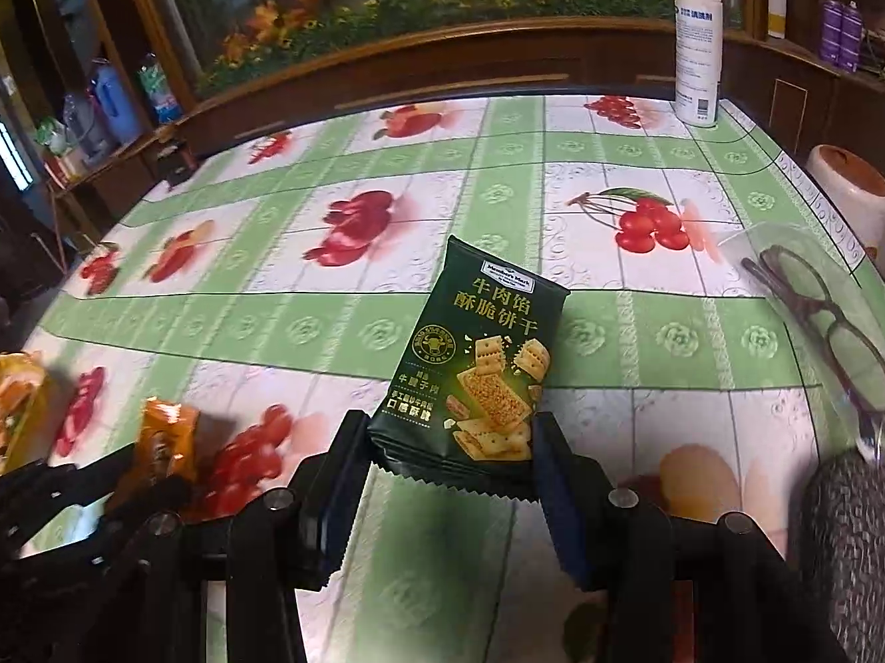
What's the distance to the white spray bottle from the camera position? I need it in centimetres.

~22.5 centimetres.

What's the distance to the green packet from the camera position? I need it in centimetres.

~11.2 centimetres.

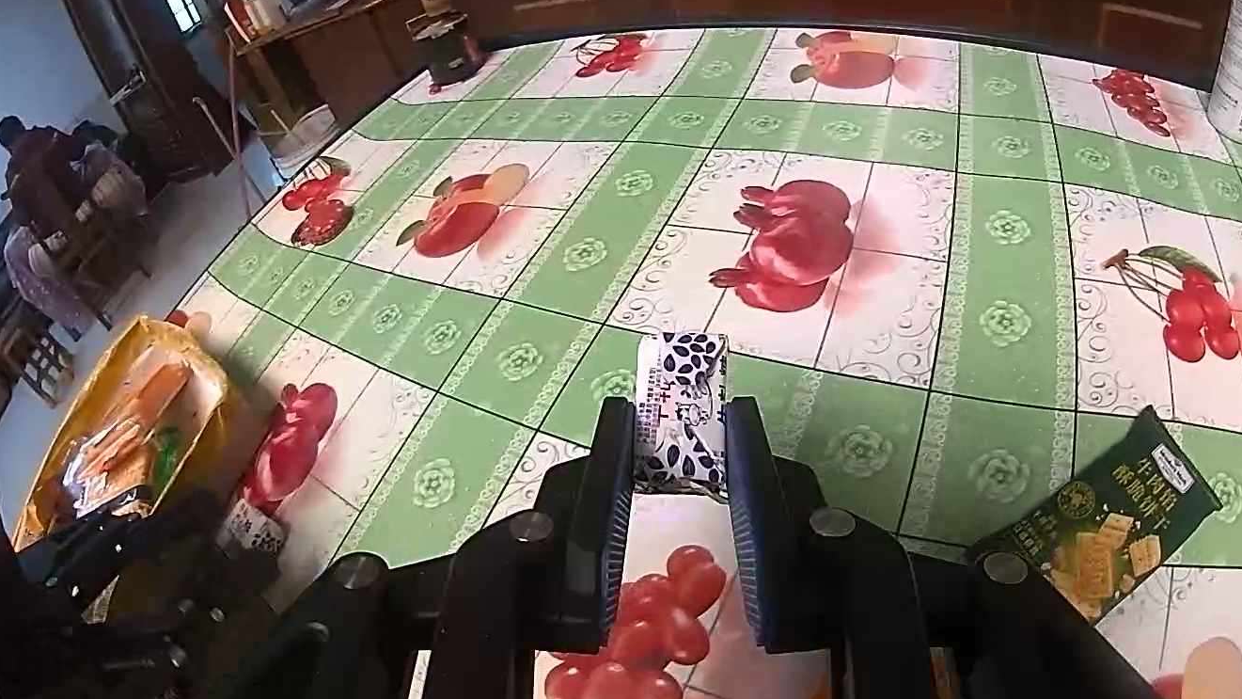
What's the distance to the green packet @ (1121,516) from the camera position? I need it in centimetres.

~13.2 centimetres.

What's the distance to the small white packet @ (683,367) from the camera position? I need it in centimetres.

~12.1 centimetres.

